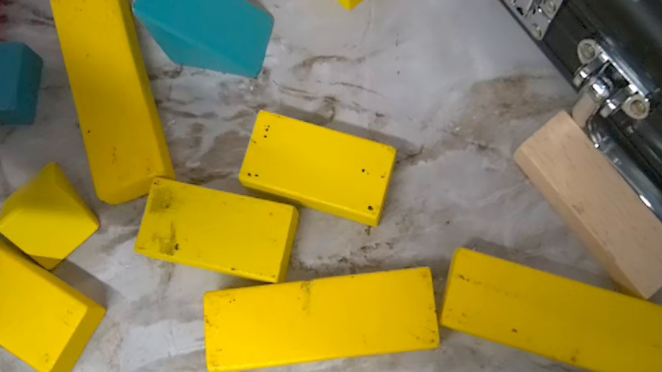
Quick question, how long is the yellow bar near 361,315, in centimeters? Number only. 9.0
